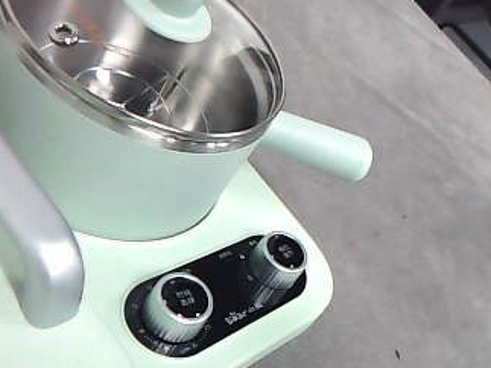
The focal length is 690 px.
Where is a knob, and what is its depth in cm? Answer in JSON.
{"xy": [177, 310], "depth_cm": 36.6}
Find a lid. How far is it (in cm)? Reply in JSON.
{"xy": [119, 22], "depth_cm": 35.9}
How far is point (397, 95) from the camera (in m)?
0.807
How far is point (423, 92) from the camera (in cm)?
84.7
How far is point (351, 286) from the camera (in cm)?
56.7
